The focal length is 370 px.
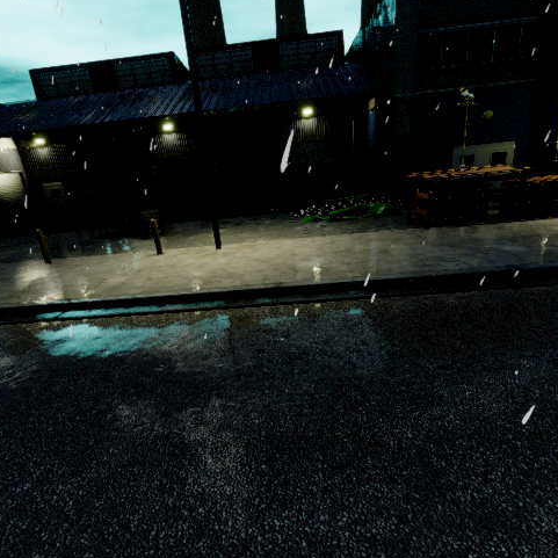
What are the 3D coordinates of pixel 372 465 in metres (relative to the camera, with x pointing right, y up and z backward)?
(0.92, -1.84, -3.55)

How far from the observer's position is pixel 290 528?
2975mm

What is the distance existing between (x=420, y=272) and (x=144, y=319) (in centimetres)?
610

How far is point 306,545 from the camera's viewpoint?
2824mm

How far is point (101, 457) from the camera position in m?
3.94

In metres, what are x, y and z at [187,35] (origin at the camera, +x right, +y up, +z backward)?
(-2.60, 6.82, -10.86)

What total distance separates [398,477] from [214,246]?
35.7 ft

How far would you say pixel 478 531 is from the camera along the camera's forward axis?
112 inches

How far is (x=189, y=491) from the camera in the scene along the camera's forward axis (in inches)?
134

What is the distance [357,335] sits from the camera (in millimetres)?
6246

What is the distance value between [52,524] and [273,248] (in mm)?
9593

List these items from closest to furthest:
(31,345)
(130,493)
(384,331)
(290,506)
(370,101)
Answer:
1. (290,506)
2. (130,493)
3. (384,331)
4. (31,345)
5. (370,101)

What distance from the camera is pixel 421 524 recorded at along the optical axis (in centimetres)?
293

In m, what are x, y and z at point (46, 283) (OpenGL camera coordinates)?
(-6.57, -0.16, -10.36)

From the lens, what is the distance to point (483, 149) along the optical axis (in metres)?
19.2

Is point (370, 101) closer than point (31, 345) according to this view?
No

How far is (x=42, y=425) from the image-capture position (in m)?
4.58

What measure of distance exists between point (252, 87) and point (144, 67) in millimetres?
10563

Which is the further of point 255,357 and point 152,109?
point 152,109

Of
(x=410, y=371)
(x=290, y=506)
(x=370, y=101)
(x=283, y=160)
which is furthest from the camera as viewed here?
(x=370, y=101)

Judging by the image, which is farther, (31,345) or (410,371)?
(31,345)

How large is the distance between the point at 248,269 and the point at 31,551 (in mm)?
7485

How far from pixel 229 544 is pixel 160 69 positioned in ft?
103
